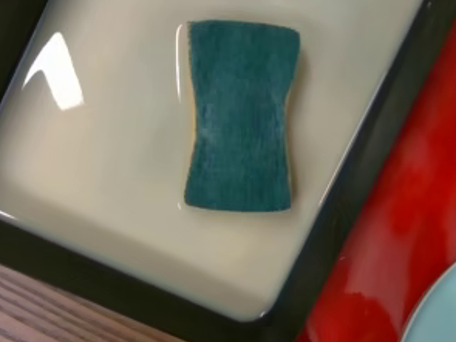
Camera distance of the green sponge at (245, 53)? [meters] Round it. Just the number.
0.24
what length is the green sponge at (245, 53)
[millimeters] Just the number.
88
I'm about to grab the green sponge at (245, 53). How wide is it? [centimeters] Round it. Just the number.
4
